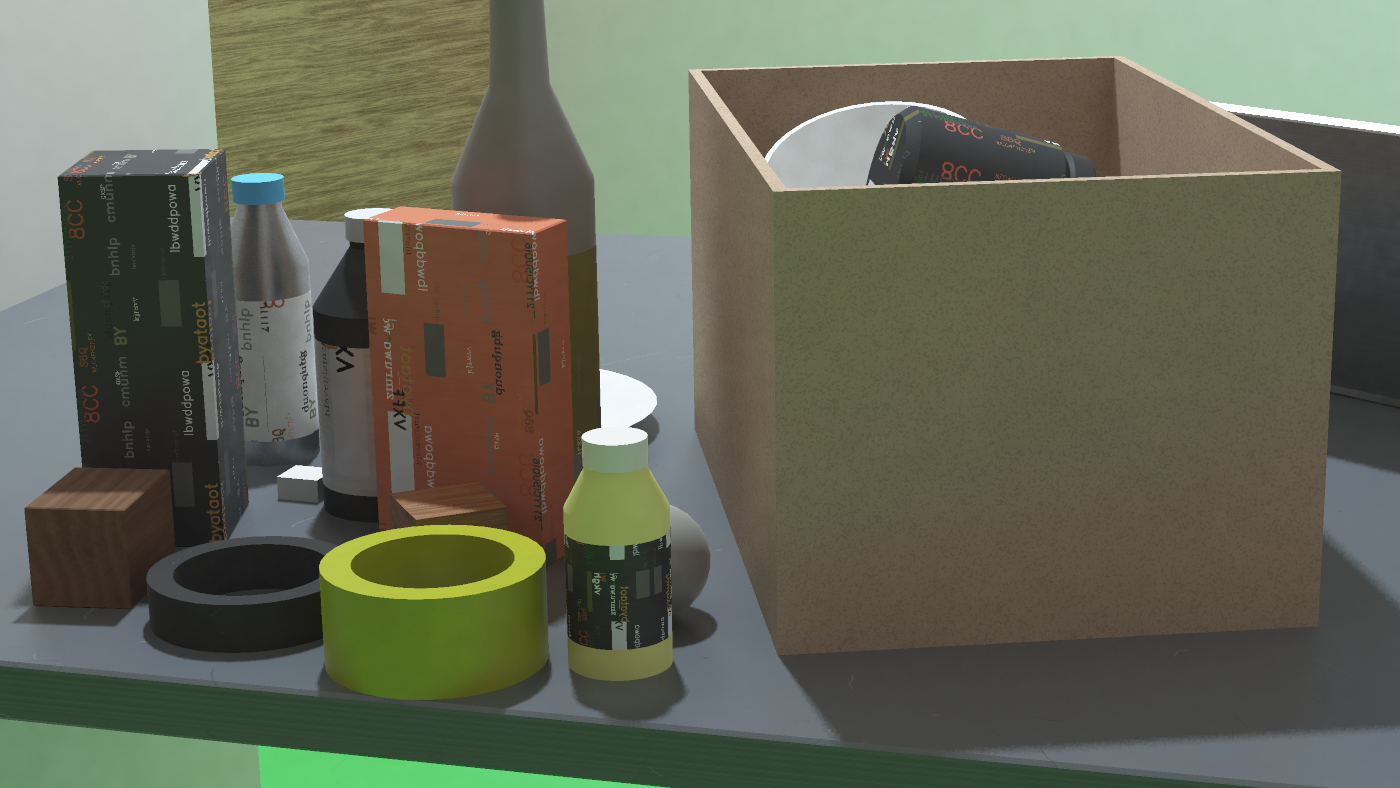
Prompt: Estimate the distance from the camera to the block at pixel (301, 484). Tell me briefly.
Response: Estimated at 143 centimetres.

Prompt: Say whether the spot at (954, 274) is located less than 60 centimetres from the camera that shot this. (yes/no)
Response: No

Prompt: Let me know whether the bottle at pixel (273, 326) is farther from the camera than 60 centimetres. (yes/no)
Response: Yes

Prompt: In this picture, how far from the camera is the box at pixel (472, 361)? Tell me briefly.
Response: About 130 centimetres from the camera.

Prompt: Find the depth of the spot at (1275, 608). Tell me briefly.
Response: Roughly 122 centimetres from the viewpoint.

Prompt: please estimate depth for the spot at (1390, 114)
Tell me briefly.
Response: Somewhere near 430 centimetres.

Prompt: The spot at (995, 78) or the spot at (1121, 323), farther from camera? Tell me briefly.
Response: The spot at (995, 78), I'd say.

